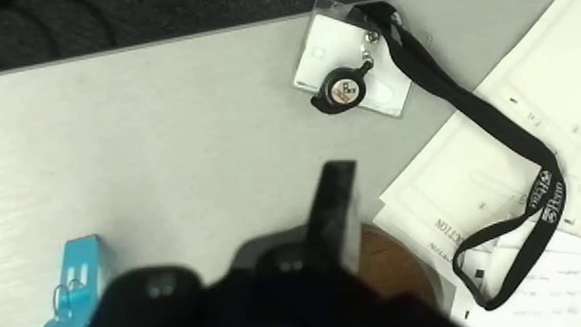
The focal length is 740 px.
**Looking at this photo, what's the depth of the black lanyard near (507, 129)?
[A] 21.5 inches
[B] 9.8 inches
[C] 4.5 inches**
A

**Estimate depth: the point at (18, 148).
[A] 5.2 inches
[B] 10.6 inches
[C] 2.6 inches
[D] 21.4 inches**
D

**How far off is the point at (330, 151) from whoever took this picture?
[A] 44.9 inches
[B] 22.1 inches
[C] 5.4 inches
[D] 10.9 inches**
B

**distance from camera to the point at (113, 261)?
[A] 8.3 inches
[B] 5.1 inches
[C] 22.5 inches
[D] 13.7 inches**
C

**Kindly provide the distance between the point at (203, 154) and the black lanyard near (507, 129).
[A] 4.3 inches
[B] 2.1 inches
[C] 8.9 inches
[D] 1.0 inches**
C

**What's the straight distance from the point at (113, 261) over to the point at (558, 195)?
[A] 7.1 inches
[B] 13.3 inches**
B

